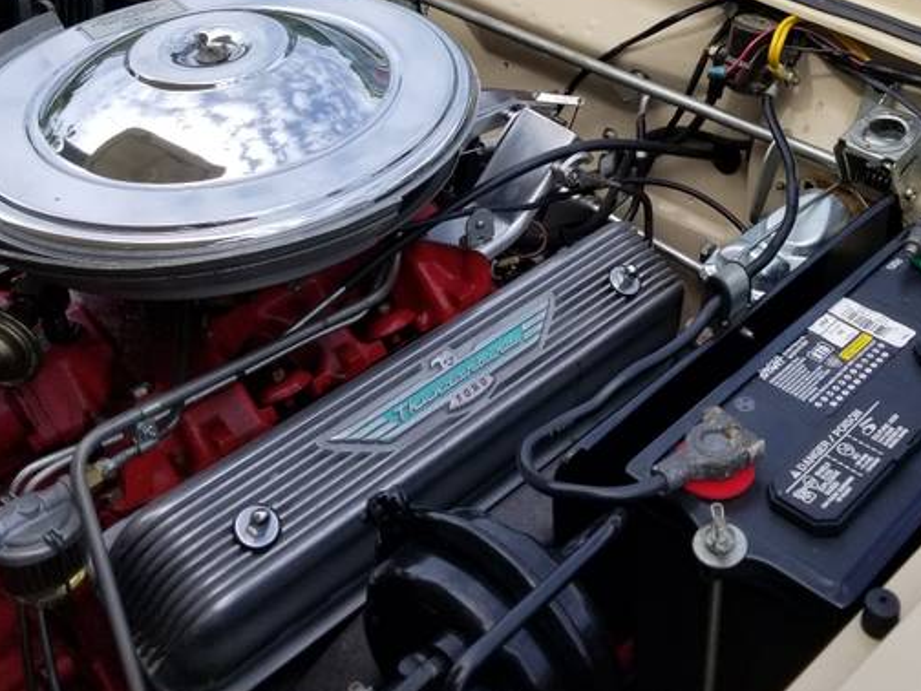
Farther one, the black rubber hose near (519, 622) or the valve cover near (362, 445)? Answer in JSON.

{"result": "valve cover"}

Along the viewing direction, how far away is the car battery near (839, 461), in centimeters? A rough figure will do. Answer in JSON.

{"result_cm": 121}

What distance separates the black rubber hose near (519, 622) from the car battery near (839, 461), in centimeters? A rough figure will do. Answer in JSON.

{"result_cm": 23}

